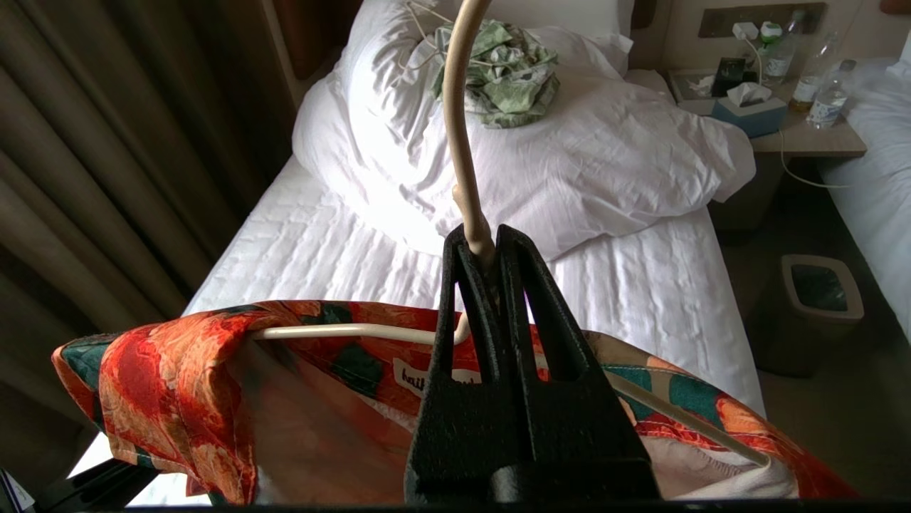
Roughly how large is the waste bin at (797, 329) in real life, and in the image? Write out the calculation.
Physical size ≈ 36.6 cm
Edge pixels: (773, 372), (837, 260)
Size in pixels = √((837 − 773)² + (372 − 260)²) = 129 px
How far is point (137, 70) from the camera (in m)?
1.557
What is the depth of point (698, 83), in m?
1.506
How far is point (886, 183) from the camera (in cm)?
114.9
